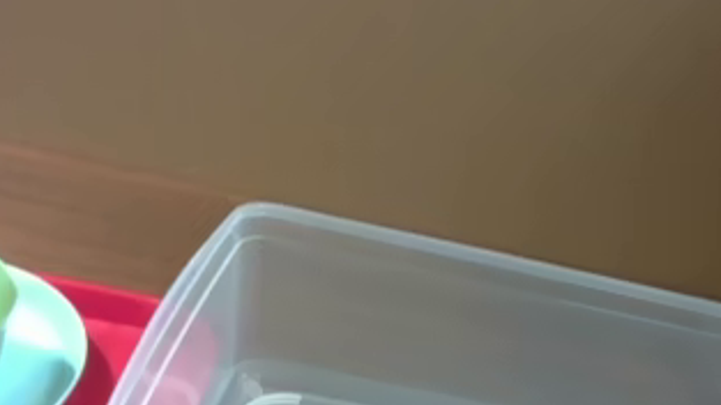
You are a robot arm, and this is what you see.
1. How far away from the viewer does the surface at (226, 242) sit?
Somewhere near 0.331 m.
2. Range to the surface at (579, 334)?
0.367 m.
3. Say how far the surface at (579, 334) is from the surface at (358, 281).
Around 0.114 m, point to point.
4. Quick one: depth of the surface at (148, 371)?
Looks like 0.242 m.
